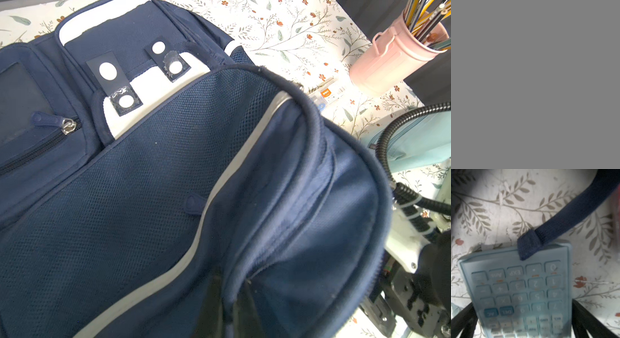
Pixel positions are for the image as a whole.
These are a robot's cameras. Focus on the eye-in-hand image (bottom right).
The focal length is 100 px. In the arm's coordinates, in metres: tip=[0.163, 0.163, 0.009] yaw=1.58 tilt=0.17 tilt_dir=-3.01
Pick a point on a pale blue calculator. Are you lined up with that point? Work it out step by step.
Pale blue calculator: at (519, 286)
Where the gripper would land: (524, 305)
Offset right in the picture ≈ -0.004 m
Offset up in the picture ≈ 0.033 m
Picture right, in the arm's axes = (cos(yaw), sin(yaw)) = (cos(1.58), sin(1.58)) = (-0.009, 1.000)
Picture up, in the arm's axes = (-sin(yaw), cos(yaw)) = (-1.000, -0.009)
Move = offset right · picture right + offset up · picture up = -0.004 · (-0.009, 1.000) + 0.033 · (-1.000, -0.009) = (-0.033, -0.004) m
Goal = tip + move = (0.163, 0.163) + (-0.033, -0.004) = (0.130, 0.159) m
Length of the move = √((-0.033)² + (-0.004)²) = 0.033 m
Lined up (within 0.02 m)? 0.033 ≥ 0.02, so no
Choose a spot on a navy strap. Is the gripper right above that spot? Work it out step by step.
Navy strap: at (563, 221)
Where the gripper would land: (524, 305)
Offset right in the picture ≈ 0.028 m
Offset up in the picture ≈ 0.075 m
Picture right, in the arm's axes = (cos(yaw), sin(yaw)) = (cos(1.58), sin(1.58)) = (-0.009, 1.000)
Picture up, in the arm's axes = (-sin(yaw), cos(yaw)) = (-1.000, -0.009)
Move = offset right · picture right + offset up · picture up = 0.028 · (-0.009, 1.000) + 0.075 · (-1.000, -0.009) = (-0.075, 0.027) m
Goal = tip + move = (0.163, 0.163) + (-0.075, 0.027) = (0.088, 0.190) m
Length of the move = √((-0.075)² + 0.027²) = 0.080 m
Lined up (within 0.02 m)? 0.080 ≥ 0.02, so no
